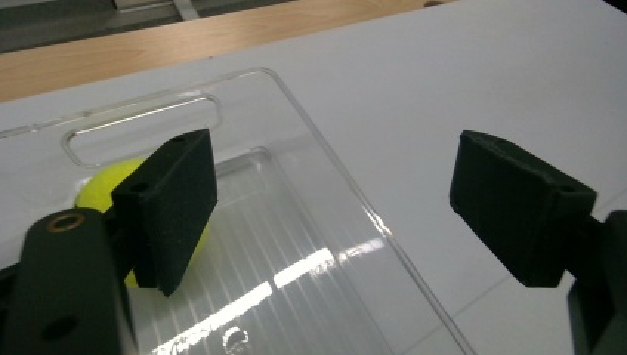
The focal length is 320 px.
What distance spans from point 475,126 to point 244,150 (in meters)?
0.21

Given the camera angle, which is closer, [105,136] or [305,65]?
[105,136]

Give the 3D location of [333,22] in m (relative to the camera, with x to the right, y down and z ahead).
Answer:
(0.026, -0.204, 0.421)

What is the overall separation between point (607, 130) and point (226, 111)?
1.242ft

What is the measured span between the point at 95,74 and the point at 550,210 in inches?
15.14

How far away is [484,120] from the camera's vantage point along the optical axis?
0.31m

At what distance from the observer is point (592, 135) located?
0.32 metres

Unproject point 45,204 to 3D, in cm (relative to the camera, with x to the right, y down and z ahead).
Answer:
(-17.9, 1.8, 21.2)

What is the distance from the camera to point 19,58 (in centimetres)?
32.0

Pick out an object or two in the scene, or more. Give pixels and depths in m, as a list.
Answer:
- ball (99,184): 0.163 m

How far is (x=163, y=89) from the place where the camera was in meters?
0.28

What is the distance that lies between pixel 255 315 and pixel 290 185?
0.09 metres

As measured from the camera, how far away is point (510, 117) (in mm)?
317

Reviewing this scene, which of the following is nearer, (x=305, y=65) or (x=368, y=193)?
(x=368, y=193)

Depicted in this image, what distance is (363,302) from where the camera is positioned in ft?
0.65

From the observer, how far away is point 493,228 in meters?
0.09

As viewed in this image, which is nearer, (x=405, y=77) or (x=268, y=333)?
(x=268, y=333)

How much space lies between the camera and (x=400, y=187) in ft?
0.82
